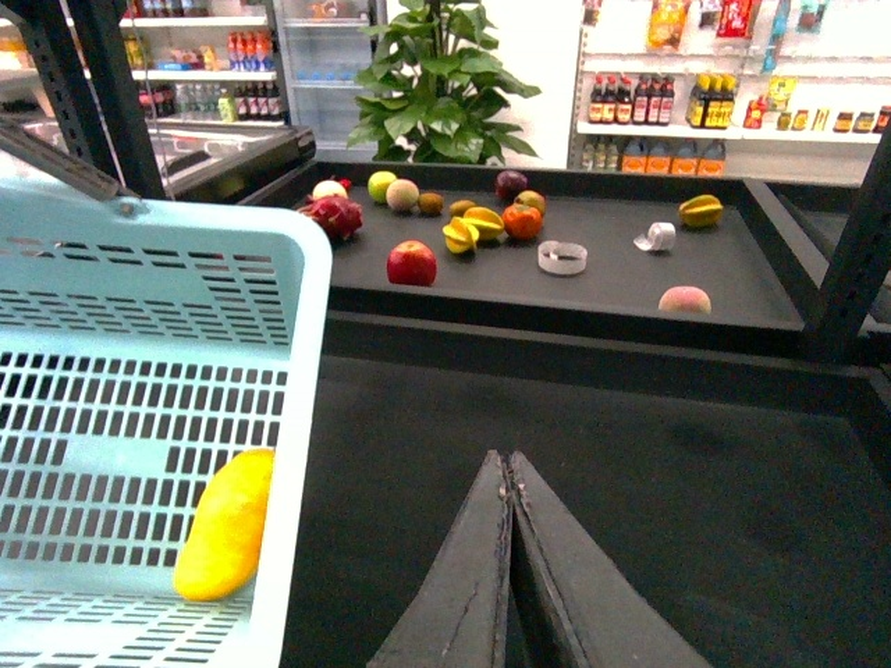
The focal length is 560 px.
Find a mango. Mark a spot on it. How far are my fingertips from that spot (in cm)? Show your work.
Where the fingertips would meet: pixel (490, 465), depth ≈ 10.0 cm
Mango: pixel (224, 526), depth ≈ 42.6 cm
Ahead = object depth − fingertip depth = 42.6 − 10.0 = 32.6 cm
Right of the fingertips ≈ -17.9 cm
Down from the fingertips ≈ 12.1 cm
Distance = √(ahead² + right² + down²) = √(32.6² + (-17.9)² + 12.1²) = 39.1 cm
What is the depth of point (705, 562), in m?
0.56
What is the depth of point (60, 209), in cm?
34.1
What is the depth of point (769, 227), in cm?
112.5
